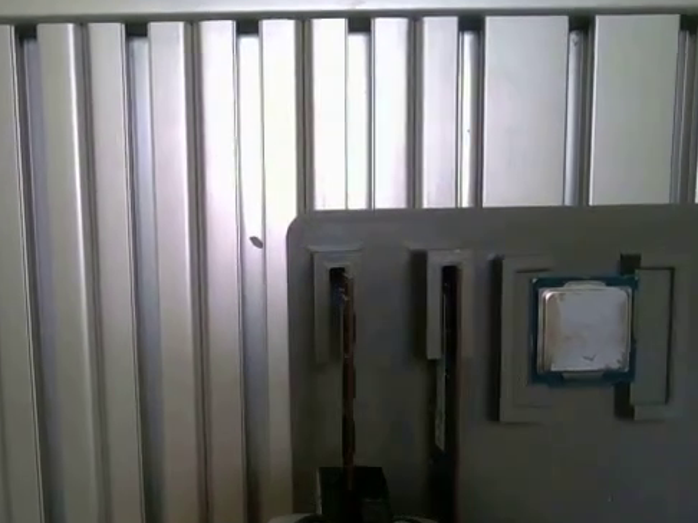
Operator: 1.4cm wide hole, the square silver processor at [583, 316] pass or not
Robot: No.
